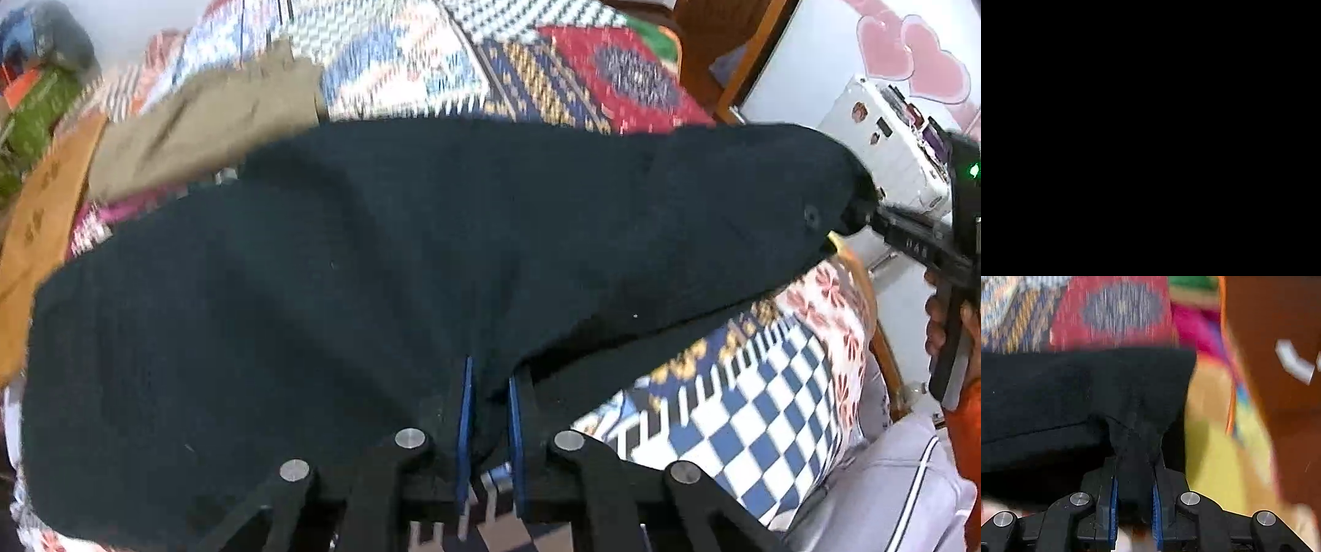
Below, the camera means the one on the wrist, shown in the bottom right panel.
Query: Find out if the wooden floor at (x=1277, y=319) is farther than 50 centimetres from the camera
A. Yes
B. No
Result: A
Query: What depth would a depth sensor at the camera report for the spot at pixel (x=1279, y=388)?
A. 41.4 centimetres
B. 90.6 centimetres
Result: B
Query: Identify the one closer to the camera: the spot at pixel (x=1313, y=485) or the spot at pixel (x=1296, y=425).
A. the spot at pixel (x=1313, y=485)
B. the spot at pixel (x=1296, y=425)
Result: A
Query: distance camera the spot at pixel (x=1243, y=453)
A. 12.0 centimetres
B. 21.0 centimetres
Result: B
